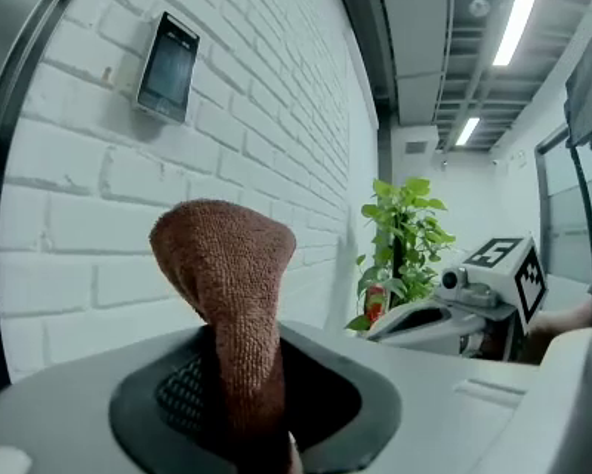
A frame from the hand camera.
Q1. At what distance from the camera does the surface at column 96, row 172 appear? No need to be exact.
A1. 7in

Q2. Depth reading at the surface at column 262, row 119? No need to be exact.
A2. 18in

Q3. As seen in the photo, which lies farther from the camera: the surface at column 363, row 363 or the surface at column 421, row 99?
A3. the surface at column 421, row 99

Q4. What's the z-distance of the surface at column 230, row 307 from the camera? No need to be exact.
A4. 3in

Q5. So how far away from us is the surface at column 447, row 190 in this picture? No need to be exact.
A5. 205in

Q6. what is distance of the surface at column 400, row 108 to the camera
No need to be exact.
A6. 122in

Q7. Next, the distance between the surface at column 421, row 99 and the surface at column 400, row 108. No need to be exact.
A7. 16in

